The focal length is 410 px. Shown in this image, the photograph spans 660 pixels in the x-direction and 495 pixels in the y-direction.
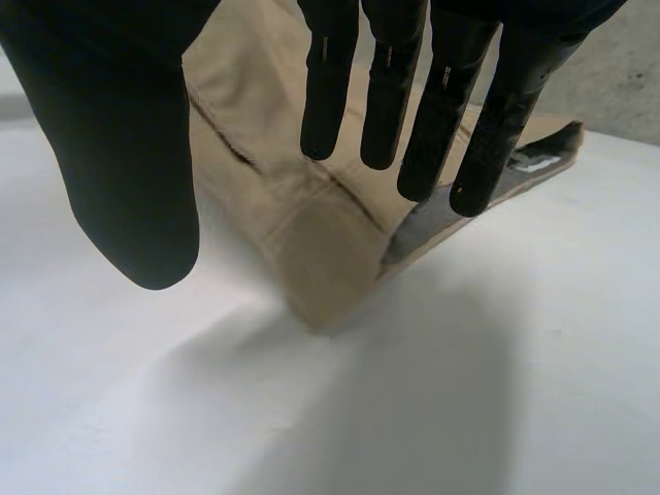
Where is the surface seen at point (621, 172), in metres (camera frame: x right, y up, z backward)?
(0.322, 0.078, -0.440)

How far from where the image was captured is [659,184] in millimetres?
419

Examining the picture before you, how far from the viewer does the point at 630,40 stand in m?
0.504

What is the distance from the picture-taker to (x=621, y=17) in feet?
1.643

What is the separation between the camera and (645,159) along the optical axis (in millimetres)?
474

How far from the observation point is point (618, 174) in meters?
0.434

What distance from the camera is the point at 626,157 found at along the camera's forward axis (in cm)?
47.7

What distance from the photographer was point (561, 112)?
22.55 inches

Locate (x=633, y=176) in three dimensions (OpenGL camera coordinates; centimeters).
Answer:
(33.0, 7.2, -43.2)

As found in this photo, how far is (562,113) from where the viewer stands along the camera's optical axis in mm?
573

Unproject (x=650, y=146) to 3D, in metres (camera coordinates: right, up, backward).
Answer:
(0.408, 0.122, -0.506)

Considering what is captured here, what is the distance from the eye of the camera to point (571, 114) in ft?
1.858

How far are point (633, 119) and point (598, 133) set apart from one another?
0.045 m
